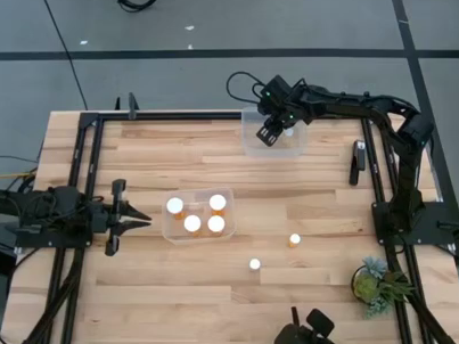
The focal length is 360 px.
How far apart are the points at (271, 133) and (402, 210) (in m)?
0.40
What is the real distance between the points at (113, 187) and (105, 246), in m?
0.14
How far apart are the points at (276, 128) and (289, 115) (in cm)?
9.5
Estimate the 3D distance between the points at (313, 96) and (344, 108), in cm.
8.9
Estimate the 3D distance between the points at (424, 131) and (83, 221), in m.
0.77
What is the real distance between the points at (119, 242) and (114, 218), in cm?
7.9
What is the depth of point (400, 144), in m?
0.74
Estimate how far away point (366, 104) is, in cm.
76.5
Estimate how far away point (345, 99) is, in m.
0.81
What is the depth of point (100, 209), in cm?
80.0
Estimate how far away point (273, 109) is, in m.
1.01
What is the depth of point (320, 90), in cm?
87.0
